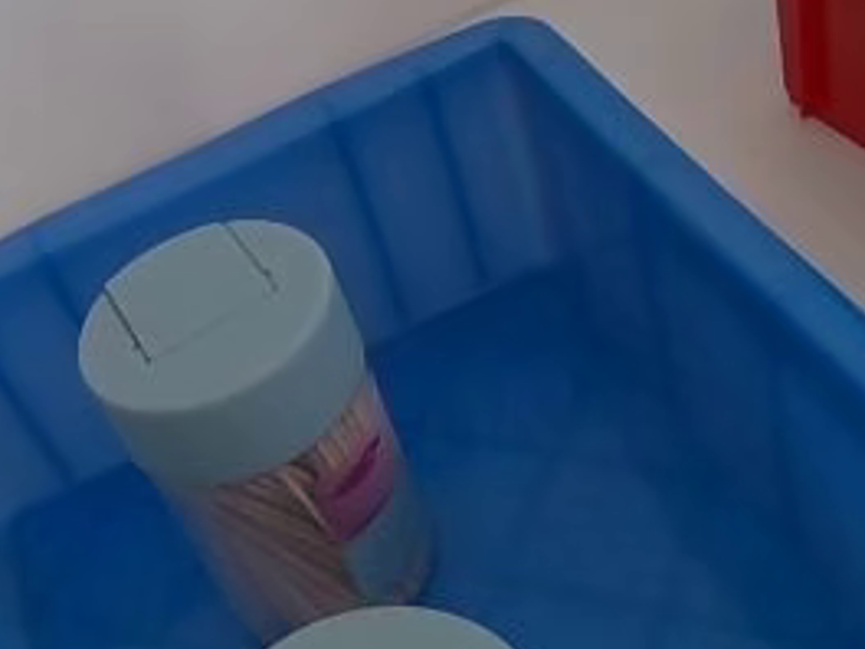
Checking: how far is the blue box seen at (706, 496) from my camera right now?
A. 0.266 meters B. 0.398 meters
A
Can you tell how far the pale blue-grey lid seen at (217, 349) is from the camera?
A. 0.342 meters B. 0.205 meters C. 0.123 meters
B
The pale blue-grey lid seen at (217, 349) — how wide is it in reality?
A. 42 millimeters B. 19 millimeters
A
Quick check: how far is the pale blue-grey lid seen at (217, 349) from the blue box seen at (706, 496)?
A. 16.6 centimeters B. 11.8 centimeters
B
